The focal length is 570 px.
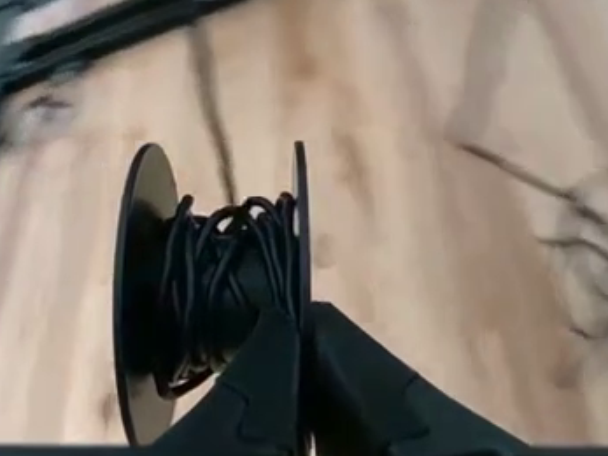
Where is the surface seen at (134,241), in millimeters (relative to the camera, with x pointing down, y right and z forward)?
(3, -35, 113)

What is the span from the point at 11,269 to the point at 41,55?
1.035 feet

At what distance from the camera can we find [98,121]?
1.959 ft

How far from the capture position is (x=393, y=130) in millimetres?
454

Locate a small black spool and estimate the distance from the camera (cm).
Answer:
(214,288), 11.8 cm

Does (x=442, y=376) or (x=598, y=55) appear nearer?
(x=442, y=376)

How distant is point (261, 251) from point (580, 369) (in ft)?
0.87

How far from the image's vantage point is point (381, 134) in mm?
456

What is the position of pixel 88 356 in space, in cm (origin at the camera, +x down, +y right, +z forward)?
(10.2, -17.1, 43.5)

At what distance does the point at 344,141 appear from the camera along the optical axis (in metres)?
0.47

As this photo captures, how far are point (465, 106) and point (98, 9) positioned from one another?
49.5cm

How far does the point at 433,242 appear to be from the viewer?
0.39m

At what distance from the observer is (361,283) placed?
0.39m

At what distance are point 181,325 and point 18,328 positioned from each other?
1.405 feet

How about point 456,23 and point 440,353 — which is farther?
point 456,23

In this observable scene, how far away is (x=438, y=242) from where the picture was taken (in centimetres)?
39.0

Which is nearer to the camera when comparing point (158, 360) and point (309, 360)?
point (309, 360)

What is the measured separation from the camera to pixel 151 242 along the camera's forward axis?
12.1 cm
